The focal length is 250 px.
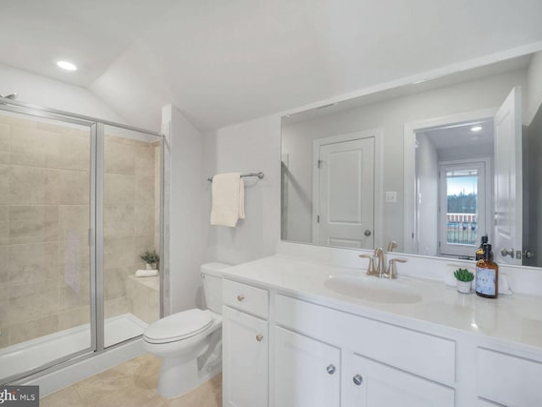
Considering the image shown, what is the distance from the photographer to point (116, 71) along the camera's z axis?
2.10 metres

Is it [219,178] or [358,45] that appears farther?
[219,178]

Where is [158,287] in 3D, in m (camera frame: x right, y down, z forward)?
(-1.00, 0.75, 2.28)

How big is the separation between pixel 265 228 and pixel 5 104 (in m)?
1.85

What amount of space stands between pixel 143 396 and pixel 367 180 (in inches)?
77.3

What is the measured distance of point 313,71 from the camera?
1.51m

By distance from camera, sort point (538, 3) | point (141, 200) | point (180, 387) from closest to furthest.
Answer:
1. point (538, 3)
2. point (180, 387)
3. point (141, 200)

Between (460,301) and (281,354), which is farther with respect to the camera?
(281,354)

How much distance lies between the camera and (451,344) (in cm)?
75

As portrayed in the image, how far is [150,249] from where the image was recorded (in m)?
2.49

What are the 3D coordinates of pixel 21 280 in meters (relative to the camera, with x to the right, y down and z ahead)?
(-1.90, 0.59, 1.97)

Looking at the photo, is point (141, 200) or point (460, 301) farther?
point (141, 200)

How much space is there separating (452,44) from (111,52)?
7.26ft

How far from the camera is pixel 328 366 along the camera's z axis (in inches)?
39.5

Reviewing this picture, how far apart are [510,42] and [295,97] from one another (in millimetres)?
1107

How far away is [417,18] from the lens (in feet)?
3.62

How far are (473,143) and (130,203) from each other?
2.59 meters

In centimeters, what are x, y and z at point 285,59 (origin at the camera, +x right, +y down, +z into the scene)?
(9, -87, 150)

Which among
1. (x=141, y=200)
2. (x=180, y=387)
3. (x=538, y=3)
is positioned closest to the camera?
(x=538, y=3)

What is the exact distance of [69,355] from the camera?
185 cm

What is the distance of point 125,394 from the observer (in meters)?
1.65

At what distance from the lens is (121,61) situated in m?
1.98

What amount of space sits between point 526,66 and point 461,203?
2.10 ft
